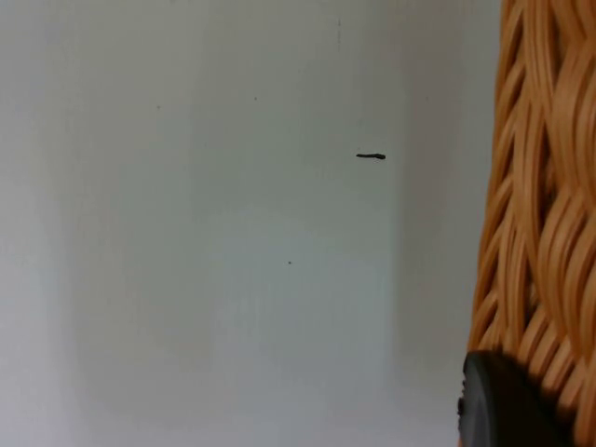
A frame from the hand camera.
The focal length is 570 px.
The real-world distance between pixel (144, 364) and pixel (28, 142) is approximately 9.2 cm.
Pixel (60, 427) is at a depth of 21.5 cm.
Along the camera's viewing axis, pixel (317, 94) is 22.4 cm out.
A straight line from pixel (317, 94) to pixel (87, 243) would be 10.2 cm long.
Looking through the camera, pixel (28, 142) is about 18.7 cm away.
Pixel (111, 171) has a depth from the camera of 20.0 cm.
